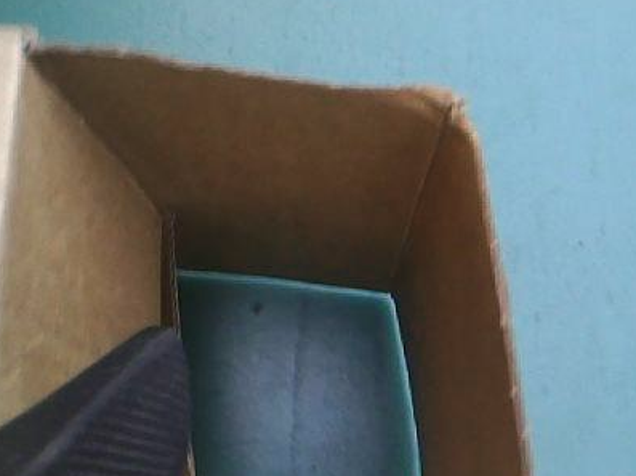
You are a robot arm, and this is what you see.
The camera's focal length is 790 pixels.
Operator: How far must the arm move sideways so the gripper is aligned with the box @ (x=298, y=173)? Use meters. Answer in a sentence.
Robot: Relative to the jaws, the side-to-side position of the box @ (x=298, y=173) is 0.043 meters to the left.
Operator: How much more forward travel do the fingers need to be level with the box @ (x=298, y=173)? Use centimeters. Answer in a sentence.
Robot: The remaining forward travel before the fingers are even with the box @ (x=298, y=173) is 13.9 centimeters.
